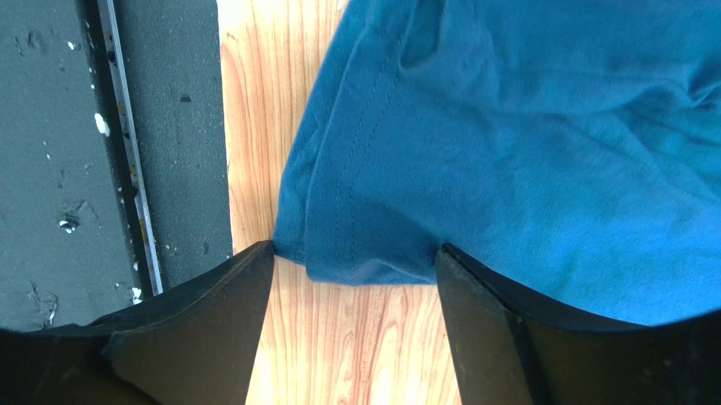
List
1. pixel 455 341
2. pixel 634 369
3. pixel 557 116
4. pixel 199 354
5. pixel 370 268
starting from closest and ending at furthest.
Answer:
pixel 634 369 → pixel 199 354 → pixel 455 341 → pixel 557 116 → pixel 370 268

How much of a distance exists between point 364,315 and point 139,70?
0.140 meters

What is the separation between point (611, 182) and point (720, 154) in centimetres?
4.1

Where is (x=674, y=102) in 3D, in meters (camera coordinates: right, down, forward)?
(0.117, -0.036, 0.132)

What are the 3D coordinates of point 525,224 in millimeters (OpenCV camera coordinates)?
(71, 10, 152)

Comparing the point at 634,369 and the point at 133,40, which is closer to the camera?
the point at 634,369

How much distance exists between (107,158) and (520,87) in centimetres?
14.7

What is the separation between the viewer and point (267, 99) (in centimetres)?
12.6

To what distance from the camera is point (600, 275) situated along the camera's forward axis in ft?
0.553

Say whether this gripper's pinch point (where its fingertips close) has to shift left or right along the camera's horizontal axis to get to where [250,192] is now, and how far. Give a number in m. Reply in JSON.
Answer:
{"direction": "left", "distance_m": 0.040}

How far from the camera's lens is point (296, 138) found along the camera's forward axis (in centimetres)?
13.0

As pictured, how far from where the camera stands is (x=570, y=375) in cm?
5.6

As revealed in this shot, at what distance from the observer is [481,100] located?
0.128 meters

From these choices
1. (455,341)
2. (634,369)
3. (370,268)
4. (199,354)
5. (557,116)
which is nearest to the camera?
(634,369)

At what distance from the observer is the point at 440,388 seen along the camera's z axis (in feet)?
0.684

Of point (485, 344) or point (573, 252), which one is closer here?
point (485, 344)

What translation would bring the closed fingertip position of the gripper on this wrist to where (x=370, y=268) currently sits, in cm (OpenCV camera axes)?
(0.7, 1.1, 0.4)

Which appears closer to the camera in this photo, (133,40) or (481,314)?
(481,314)

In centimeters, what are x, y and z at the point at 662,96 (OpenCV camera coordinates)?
(11.3, -3.9, 13.2)

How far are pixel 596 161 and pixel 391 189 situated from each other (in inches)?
3.23

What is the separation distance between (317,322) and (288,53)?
121mm

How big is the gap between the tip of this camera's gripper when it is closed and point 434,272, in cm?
3.8

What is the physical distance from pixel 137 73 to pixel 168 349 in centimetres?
11.2

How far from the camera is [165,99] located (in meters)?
0.137

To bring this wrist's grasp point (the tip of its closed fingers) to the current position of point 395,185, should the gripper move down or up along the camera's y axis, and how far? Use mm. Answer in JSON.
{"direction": "up", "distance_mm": 23}

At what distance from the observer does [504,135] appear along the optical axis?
0.136 m

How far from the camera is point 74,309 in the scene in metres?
0.151
